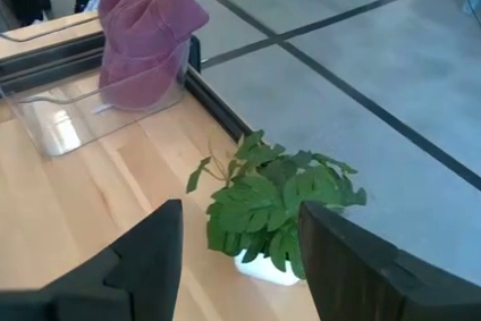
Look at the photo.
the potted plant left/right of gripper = right
